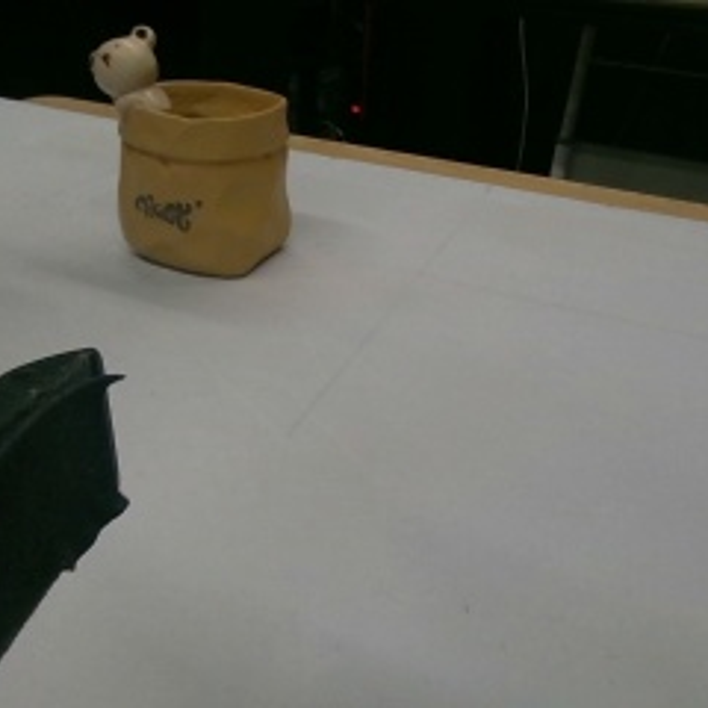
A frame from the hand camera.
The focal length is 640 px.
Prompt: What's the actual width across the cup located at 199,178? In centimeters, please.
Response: 7.7 centimeters

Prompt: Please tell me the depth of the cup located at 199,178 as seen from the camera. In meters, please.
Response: 0.283 meters

